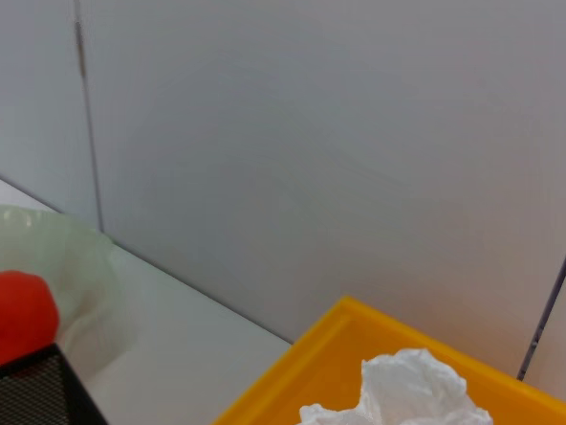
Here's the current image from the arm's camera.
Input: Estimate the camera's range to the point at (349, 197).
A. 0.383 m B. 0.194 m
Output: A
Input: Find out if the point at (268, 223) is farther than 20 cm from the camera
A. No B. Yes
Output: B
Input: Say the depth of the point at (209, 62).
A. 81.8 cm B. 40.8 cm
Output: B
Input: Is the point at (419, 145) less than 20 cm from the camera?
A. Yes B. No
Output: B
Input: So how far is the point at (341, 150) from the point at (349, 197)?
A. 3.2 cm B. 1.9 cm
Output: A
